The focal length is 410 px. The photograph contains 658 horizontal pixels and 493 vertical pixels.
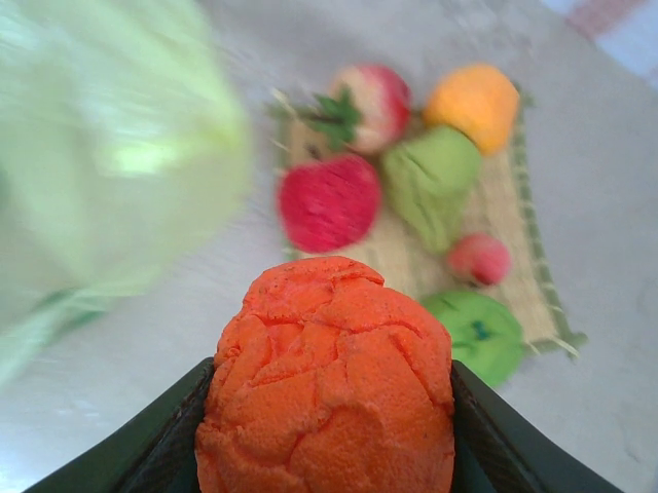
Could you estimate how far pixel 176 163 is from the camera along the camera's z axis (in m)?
0.28

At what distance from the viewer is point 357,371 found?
7.2 centimetres

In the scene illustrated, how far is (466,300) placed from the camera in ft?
0.83

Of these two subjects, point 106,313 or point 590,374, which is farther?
point 590,374

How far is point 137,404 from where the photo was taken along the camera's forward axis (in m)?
0.26

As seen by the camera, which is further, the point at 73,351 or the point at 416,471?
the point at 73,351

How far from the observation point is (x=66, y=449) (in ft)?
0.80

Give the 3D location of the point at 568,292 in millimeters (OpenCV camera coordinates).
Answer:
(209, 42, 348)

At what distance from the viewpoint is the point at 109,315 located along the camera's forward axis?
0.26m

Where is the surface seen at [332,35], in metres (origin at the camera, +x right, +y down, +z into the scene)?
(0.005, -0.170, 0.328)

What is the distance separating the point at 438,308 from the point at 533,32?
0.30 metres

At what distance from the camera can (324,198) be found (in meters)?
0.23

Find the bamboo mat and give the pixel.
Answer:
(518, 257)

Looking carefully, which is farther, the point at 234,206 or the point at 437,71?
the point at 437,71

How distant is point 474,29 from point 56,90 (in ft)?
1.12

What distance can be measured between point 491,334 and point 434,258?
8.5 centimetres

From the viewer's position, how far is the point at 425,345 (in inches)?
3.15

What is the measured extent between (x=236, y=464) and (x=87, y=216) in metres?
0.25
